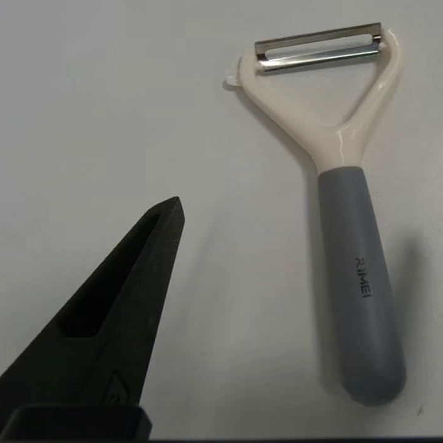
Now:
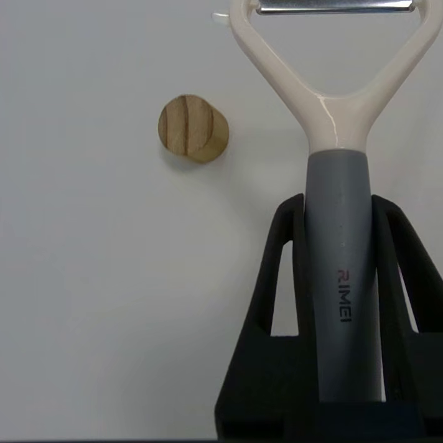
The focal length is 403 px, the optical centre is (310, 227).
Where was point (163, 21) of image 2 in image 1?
out of view
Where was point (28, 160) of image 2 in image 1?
out of view
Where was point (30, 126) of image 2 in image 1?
out of view
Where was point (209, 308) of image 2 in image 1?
out of view
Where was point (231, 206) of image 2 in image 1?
out of view
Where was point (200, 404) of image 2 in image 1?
out of view
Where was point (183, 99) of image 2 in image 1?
out of view
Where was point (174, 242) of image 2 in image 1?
out of view
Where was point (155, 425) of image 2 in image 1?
out of view
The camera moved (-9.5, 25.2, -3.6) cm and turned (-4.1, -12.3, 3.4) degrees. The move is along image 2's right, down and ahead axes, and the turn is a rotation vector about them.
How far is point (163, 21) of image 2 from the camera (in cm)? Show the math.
In image 1: out of view, so can't triangulate
Depth: about 23.9 cm
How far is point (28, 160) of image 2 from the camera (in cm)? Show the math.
In image 1: out of view, so can't triangulate
Depth: about 25.4 cm
